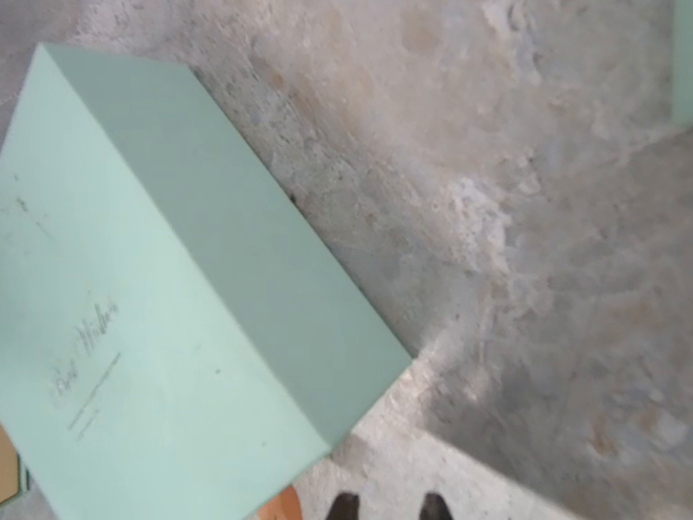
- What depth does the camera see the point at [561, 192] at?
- around 87 mm
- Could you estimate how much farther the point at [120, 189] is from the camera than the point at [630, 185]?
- around 21 mm
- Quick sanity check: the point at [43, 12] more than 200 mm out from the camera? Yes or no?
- no
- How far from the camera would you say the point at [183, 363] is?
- around 99 mm
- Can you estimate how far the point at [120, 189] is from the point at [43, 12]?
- around 92 mm
